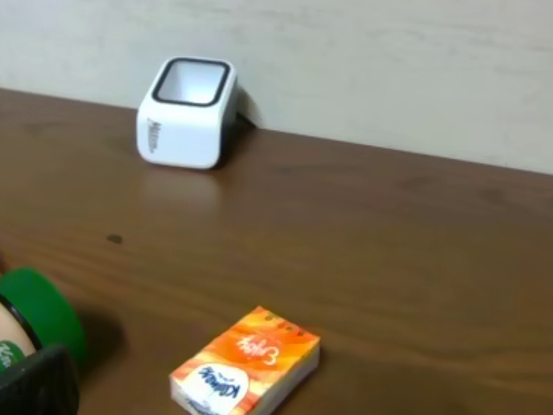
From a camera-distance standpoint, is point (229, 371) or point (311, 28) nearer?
point (229, 371)

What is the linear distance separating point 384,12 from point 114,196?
33.8 cm

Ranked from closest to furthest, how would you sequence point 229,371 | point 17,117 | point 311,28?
1. point 229,371
2. point 311,28
3. point 17,117

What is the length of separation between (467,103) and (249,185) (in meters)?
0.27

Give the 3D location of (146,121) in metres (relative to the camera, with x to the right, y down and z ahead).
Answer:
(-0.130, -0.086, 0.506)

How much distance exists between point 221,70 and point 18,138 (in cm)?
24.1

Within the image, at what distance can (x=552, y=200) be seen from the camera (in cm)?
50.3

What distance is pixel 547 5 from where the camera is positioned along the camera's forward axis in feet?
1.56

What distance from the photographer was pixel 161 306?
1.146 ft

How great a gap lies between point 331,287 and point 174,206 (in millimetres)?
173

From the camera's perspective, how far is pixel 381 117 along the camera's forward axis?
22.86 inches

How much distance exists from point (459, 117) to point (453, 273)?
0.24m

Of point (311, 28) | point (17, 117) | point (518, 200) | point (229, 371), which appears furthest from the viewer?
point (17, 117)

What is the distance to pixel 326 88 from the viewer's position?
58.3cm

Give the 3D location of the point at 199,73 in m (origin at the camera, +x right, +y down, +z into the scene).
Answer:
(-0.084, -0.147, 0.548)

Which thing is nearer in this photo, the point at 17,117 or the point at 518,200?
the point at 518,200

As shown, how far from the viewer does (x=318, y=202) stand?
480 mm

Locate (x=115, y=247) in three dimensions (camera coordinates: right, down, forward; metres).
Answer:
(-0.127, 0.032, 0.405)

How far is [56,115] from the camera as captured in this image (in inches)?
25.02

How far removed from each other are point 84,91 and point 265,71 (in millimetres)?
258

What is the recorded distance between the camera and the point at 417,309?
35.3cm

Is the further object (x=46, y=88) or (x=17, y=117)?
(x=46, y=88)

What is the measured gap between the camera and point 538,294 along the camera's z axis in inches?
14.65
